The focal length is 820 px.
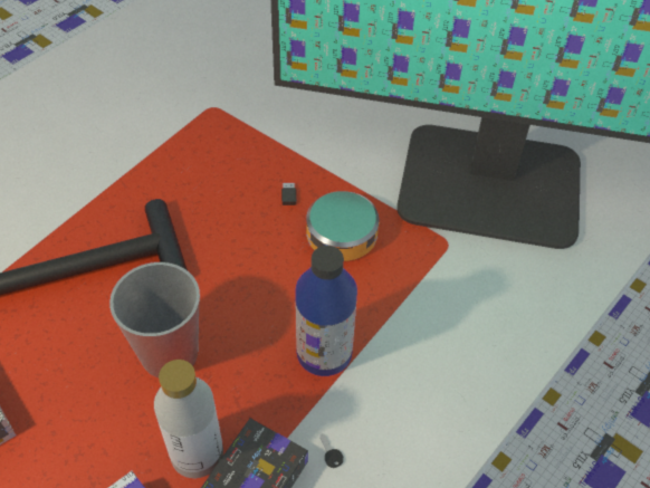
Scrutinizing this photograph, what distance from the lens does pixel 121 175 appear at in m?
1.04

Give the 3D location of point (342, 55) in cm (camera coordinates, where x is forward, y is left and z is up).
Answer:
(91.7, -1.9, 21.0)

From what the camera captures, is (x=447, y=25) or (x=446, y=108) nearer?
(x=447, y=25)

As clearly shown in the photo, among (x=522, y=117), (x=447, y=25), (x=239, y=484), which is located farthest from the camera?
(x=522, y=117)

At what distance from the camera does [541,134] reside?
1.10 meters

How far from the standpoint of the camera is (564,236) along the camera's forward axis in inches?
38.49

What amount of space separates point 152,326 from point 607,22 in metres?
0.56

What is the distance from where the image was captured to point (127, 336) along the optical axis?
792 mm

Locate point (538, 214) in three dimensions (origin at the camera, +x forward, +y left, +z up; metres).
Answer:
(0.997, -0.259, 0.035)

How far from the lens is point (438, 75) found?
91.1 centimetres

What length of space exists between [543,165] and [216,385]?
1.639 feet

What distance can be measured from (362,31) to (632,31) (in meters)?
0.28

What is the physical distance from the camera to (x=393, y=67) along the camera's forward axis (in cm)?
91.6

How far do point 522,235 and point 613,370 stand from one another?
0.91 metres

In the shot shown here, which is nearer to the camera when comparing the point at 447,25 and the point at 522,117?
the point at 447,25

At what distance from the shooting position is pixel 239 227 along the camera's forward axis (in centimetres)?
99.0

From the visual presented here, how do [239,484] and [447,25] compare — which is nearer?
[239,484]

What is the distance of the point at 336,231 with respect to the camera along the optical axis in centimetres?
94.4

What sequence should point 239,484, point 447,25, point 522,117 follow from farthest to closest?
1. point 522,117
2. point 447,25
3. point 239,484

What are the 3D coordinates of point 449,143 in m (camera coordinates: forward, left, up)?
(1.068, -0.162, 0.131)

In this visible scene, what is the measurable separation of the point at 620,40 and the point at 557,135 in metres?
0.27

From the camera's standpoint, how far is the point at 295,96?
113.2cm

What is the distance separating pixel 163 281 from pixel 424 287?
11.69 inches
